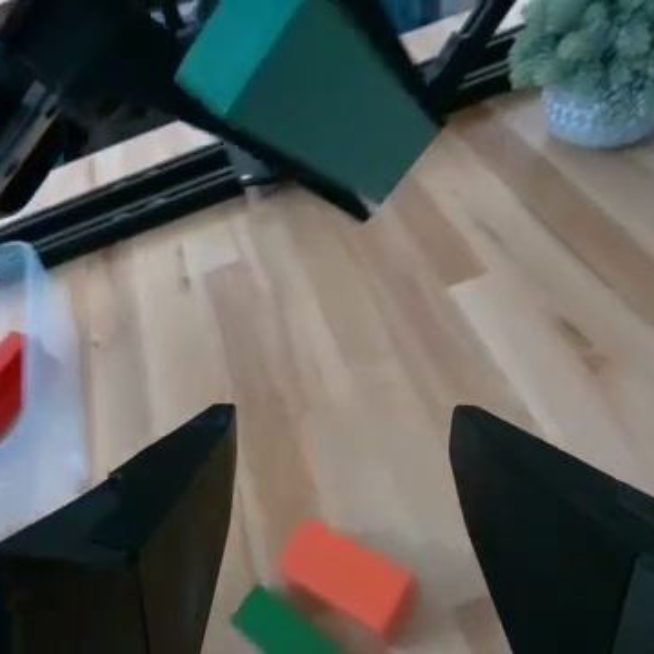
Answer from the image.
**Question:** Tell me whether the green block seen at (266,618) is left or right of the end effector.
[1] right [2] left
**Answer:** [2] left

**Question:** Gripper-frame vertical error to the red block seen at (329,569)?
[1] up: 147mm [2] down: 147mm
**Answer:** [2] down: 147mm

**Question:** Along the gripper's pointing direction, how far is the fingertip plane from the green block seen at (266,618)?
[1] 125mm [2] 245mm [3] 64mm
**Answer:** [1] 125mm

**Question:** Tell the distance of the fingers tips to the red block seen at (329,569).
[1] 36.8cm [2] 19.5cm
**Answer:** [2] 19.5cm

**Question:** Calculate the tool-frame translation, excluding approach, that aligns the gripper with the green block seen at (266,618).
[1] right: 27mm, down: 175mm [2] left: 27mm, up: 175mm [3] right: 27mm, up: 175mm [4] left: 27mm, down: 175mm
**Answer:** [4] left: 27mm, down: 175mm

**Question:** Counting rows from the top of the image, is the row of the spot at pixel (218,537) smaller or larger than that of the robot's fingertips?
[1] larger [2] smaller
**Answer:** [1] larger

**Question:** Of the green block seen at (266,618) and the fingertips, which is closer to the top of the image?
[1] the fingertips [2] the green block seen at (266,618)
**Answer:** [1] the fingertips

